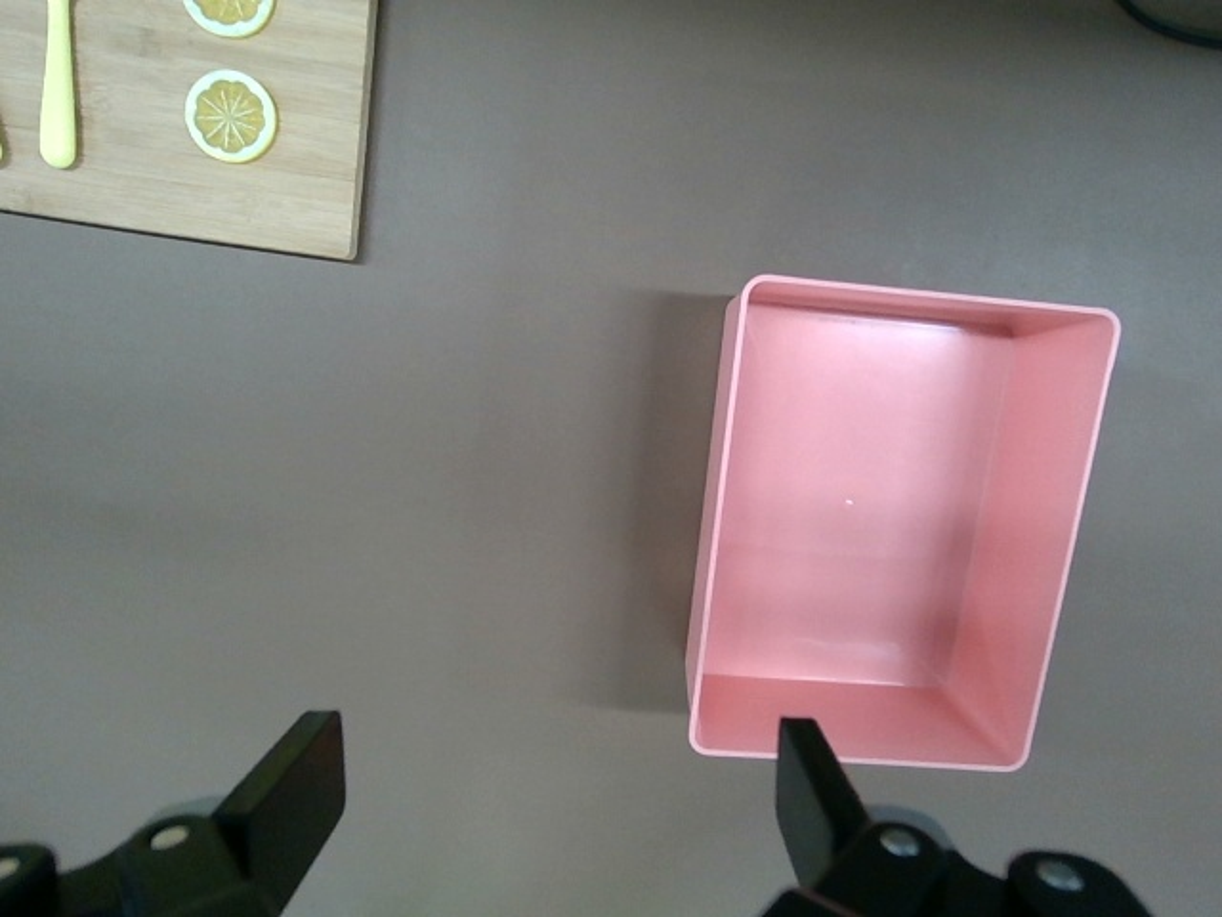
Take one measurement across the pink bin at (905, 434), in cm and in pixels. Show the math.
Real size: about 24.5 cm
Opposite edges: (706, 508), (1072, 550)
Size in the image = sqrt((1072 - 706)^2 + (550 - 508)^2) = 368 px
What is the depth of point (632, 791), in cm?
61.9
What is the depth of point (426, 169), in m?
0.520
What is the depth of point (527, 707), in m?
0.601
